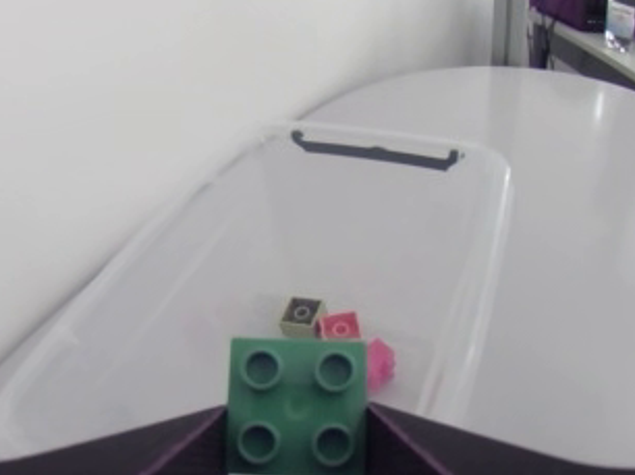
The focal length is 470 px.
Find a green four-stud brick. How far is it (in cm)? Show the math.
Pixel: (297, 401)
Edge pixels: (227, 407), (364, 407)
Apparent span = 364 - 227 = 137 px
Physical span ≈ 2.9 cm
Distance from the camera = focal length × physical span / apparent span = 470 × 2.9 / 137 = 9.9 cm
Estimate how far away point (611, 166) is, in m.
0.540
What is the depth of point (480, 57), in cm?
130.6
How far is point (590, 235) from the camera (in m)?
0.453
